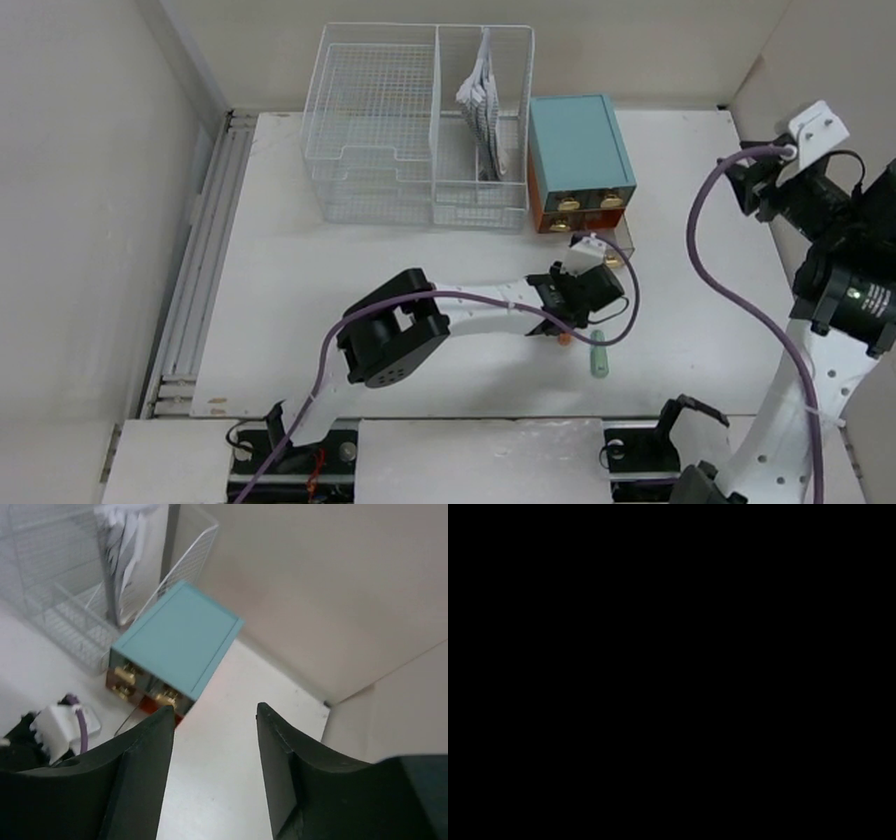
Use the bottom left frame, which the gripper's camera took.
The gripper tips — how far from the drawer box @ (179, 641)? ~360 millimeters.
